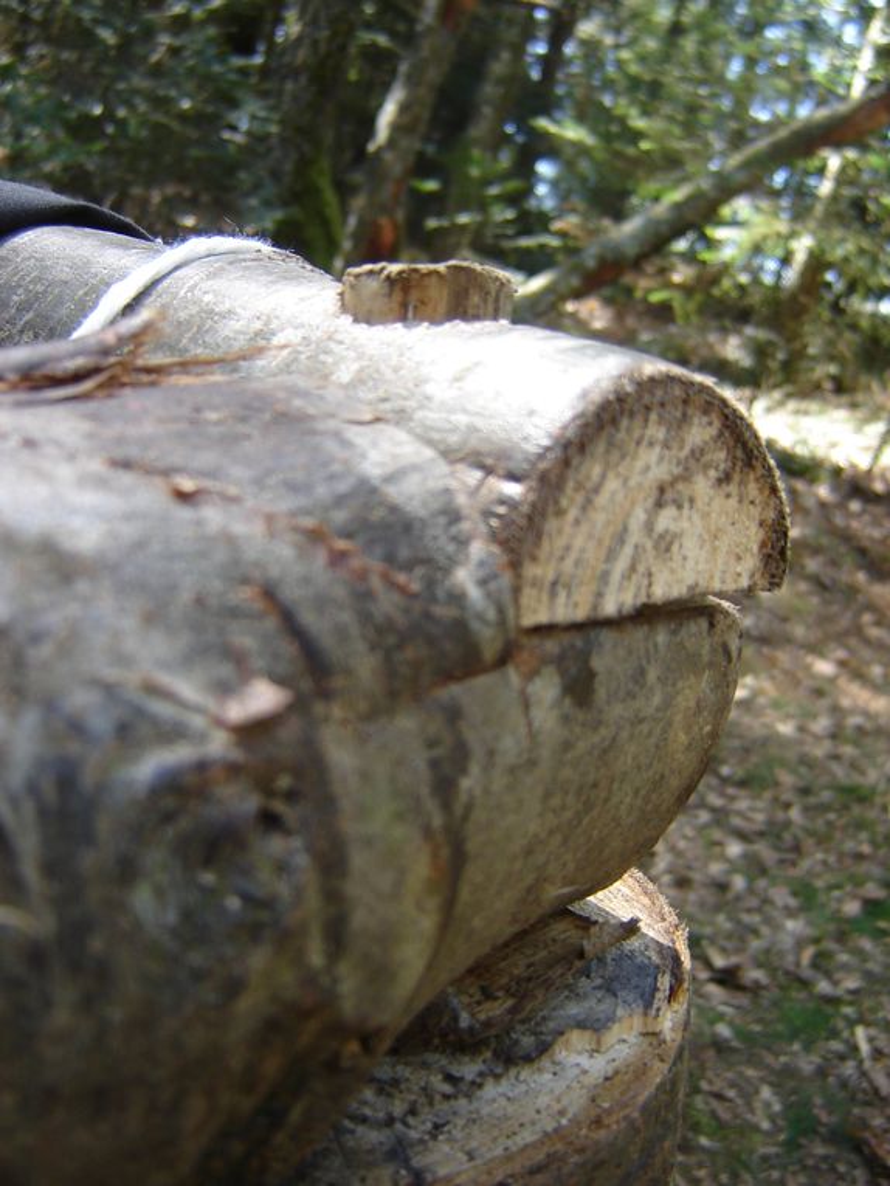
depth of point <574, 461>
21.3 inches.
Say whether the notched log at <535, 1067> sits closer to the lens than point <113, 799> does. True or false?
False.
depth from camera for the white string
26.4 inches.
How much distance separates the camera from point <58, 910>?
17.0 inches.
